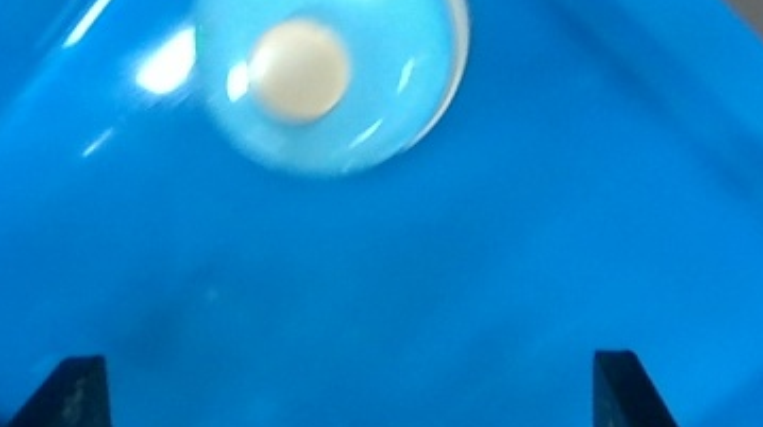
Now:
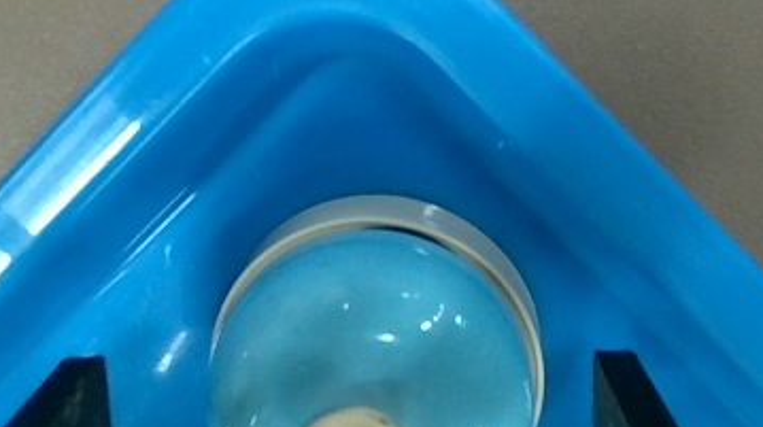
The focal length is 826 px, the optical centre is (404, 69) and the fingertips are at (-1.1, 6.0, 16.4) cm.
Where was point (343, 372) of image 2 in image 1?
[295, 3]
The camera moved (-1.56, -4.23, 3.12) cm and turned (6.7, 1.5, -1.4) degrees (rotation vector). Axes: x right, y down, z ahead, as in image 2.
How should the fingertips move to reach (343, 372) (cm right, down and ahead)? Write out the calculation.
Same point in image 1: (295, 3)
Lens distortion: small
With the camera's turn undone = (295, 3) rotated by (-6.7, -1.5, 1.4) degrees = (274, 97)
Disparity in y = 97 − 372 = -275 px
Pixels from centre = 97 − 69 = 28 px
Depth = (focal length × move down − pixels from centre × move ahead) / disparity = (826 × (-4.23) − 28 × 3.12) / (-275) = (-3493.98 − 87.36) / (-275) = -3581.34 / (-275) = 13.0 cm
Right of the camera = (x − centre x) × depth / focal length = (343 − 404) × 13.0 / 826 = -1.0 cm
Down from the camera = (y − centre y) × depth / focal length = (372 − 69) × 13.0 / 826 = 4.8 cm
From the fingertips = (right, down, depth) − fingertips = (-1.0, 4.8, 13.0) − (-1.1, 6.0, 16.4) = (0.1, -1.2, -3.4) cm
Between the fingers? maybe
